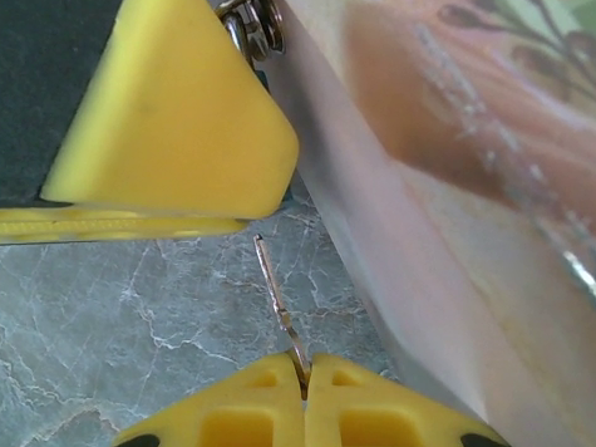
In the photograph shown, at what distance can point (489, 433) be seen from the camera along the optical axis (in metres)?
0.067

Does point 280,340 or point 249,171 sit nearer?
point 249,171

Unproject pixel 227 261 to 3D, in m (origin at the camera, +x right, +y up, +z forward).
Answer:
(-0.026, -0.014, 0.186)

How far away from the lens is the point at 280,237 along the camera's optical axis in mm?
183

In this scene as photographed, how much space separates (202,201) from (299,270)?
0.109 m

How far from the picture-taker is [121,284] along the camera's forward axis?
0.197 meters

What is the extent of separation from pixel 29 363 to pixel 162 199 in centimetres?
16.9

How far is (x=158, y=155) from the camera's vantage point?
62 mm

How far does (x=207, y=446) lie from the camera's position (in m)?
0.073

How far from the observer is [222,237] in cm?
19.1

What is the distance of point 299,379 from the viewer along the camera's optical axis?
82mm

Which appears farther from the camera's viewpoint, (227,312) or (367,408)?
(227,312)

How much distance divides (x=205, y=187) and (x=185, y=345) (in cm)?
12.2

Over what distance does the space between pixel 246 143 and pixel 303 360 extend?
0.040 meters

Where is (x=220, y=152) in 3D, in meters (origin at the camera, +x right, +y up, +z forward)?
(-0.011, 0.010, 0.071)

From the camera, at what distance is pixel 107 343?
18.9 centimetres

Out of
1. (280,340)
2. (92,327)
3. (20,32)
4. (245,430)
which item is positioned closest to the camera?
(20,32)
